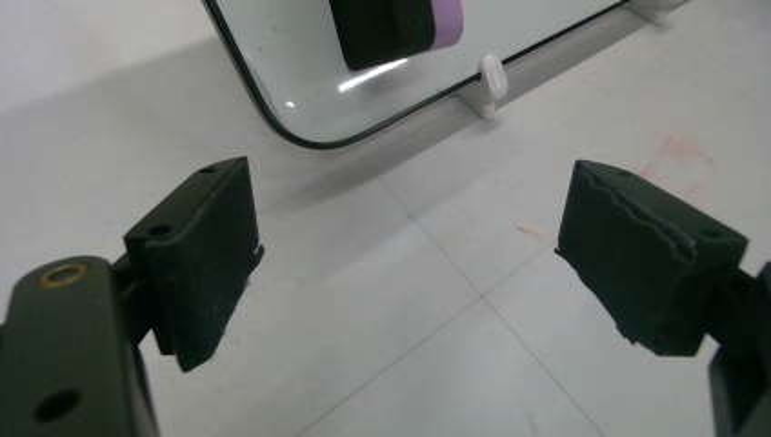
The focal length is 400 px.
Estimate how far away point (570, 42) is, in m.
0.266
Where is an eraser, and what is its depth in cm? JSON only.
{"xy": [395, 28], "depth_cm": 13.1}
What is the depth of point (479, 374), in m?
0.154
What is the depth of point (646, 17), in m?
0.283
